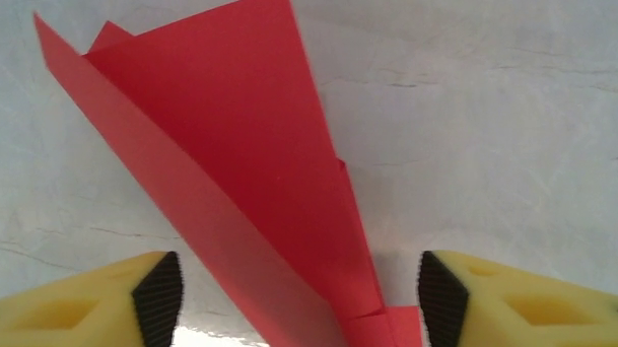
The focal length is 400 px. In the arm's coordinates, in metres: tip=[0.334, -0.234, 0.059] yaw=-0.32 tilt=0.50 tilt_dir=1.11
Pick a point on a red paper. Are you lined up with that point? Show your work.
Red paper: pixel (203, 101)
Spot straight below the gripper: (289, 235)
Offset right in the image ≈ -0.027 m
Offset up in the image ≈ 0.043 m
Image right, in the arm's axes = (cos(yaw), sin(yaw)) = (cos(-0.32), sin(-0.32)) = (0.949, -0.315)
Image up, in the arm's axes = (-sin(yaw), cos(yaw)) = (0.315, 0.949)
Move = offset right · image right + offset up · image up = -0.027 · (0.949, -0.315) + 0.043 · (0.315, 0.949) = (-0.012, 0.049) m
Goal = tip + move = (0.334, -0.234) + (-0.012, 0.049) = (0.322, -0.185) m
Length of the move = √((-0.012)² + 0.049²) = 0.050 m
Lined up (within 0.02 m)? 0.050 ≥ 0.02, so no
